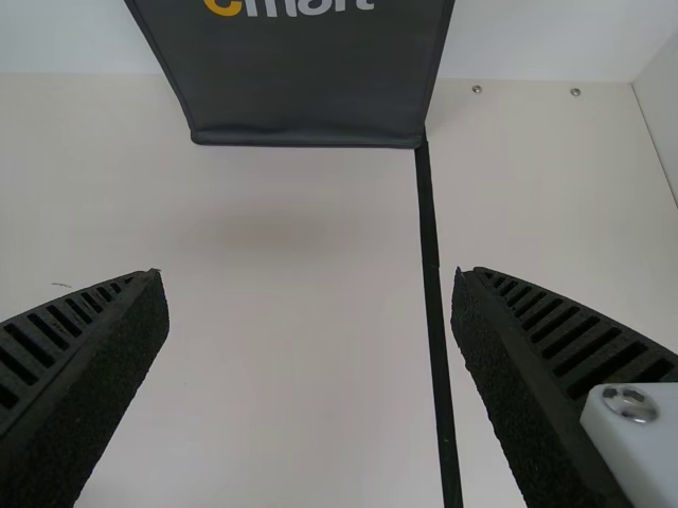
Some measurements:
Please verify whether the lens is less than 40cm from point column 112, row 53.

No.

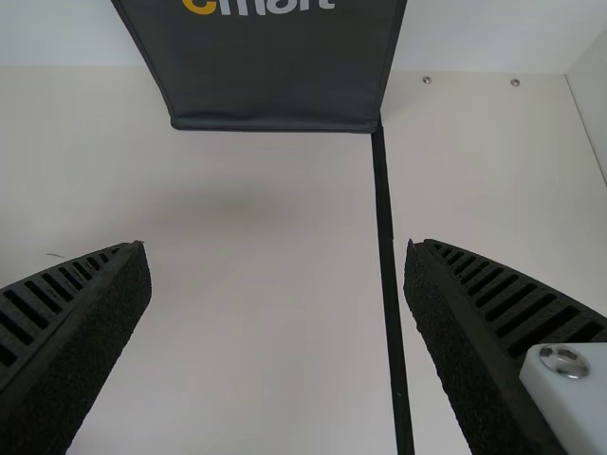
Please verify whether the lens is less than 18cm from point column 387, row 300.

No.

